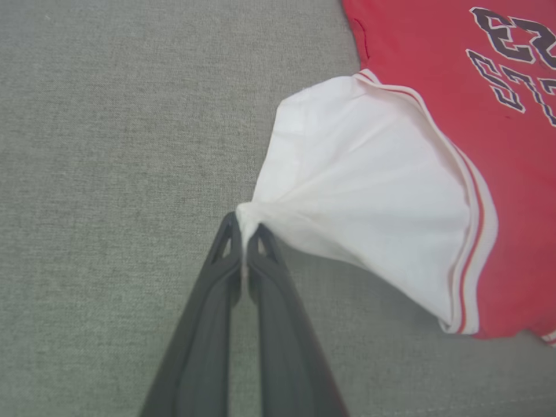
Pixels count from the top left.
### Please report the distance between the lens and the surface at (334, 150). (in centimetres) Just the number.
16.6

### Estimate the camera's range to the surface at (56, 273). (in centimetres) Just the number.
12.5

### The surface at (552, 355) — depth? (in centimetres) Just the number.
15.9

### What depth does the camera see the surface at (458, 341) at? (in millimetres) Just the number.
151

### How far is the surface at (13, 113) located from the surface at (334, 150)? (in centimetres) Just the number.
19.3

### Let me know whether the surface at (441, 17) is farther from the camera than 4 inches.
Yes.

